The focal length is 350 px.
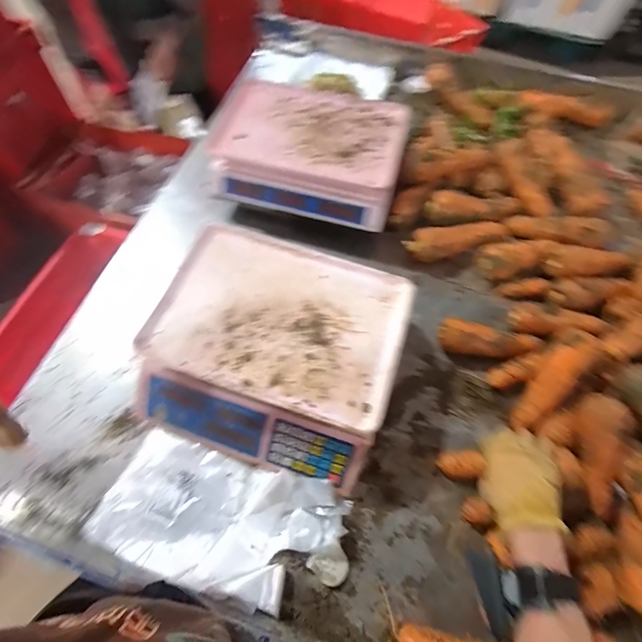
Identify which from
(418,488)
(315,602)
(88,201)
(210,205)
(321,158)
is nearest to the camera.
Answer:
(315,602)

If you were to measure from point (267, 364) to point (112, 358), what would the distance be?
0.303 m

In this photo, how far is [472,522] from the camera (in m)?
0.470

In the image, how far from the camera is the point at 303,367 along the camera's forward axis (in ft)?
1.507

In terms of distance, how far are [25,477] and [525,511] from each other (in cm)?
66.1

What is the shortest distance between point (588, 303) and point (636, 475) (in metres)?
0.277

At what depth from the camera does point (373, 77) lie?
0.922 meters

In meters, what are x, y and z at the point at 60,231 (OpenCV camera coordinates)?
(-1.016, -0.348, 1.367)

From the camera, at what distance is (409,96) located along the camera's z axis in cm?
93.7

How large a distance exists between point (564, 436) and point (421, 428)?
20.2 cm

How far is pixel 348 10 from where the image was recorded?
5.786 ft

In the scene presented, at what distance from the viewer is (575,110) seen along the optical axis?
892 mm

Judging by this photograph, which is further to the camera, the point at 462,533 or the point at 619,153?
the point at 619,153

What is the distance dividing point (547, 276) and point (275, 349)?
22.35 inches

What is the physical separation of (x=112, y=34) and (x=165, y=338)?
4.595 feet

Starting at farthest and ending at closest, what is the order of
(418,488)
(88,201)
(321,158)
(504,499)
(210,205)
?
(88,201)
(210,205)
(321,158)
(418,488)
(504,499)

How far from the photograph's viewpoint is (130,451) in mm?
528

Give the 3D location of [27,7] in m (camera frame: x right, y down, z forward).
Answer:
(-0.886, -0.944, 1.055)

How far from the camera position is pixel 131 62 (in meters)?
1.337

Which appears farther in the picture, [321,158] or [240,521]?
[321,158]

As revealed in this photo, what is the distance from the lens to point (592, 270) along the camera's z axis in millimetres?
628

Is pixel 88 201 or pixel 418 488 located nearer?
pixel 418 488

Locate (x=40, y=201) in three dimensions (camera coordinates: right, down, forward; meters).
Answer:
(-0.995, -0.424, 1.244)
